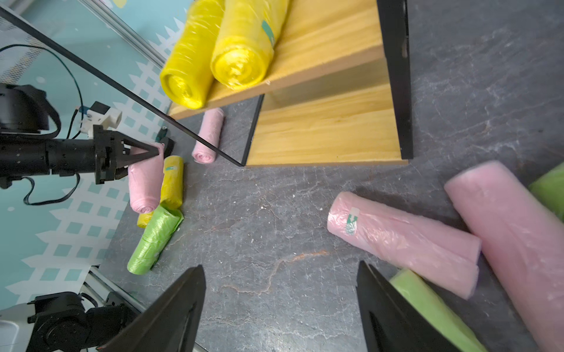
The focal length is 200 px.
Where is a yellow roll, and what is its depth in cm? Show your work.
Position in the image: (253, 18)
Edge pixels: (218, 34), (273, 47)
Size in pixels = sqrt((273 - 218)^2 + (47 - 34)^2) = 57 px
True size: about 4.8 cm
Depth = focal length * true size / size in pixels = 200 * 4.8 / 57 = 16.8 cm
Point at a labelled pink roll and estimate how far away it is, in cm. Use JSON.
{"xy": [498, 189], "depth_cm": 16.5}
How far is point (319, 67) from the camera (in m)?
0.158
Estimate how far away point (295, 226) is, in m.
0.308
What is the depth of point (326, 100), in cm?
35.7
